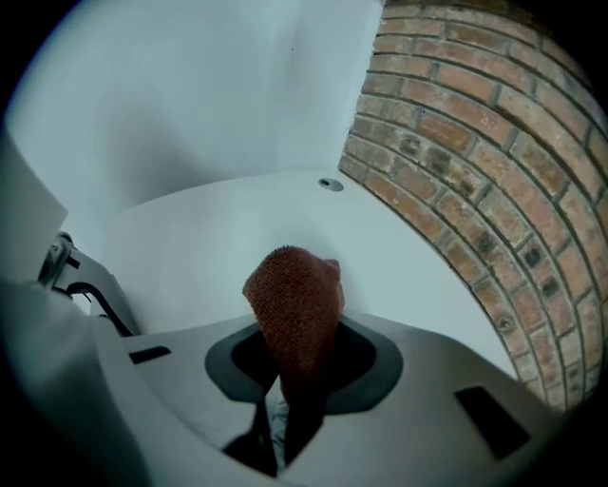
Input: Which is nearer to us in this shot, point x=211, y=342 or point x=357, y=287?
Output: point x=211, y=342
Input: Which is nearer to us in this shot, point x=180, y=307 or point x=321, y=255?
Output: point x=180, y=307
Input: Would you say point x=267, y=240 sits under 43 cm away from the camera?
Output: Yes.
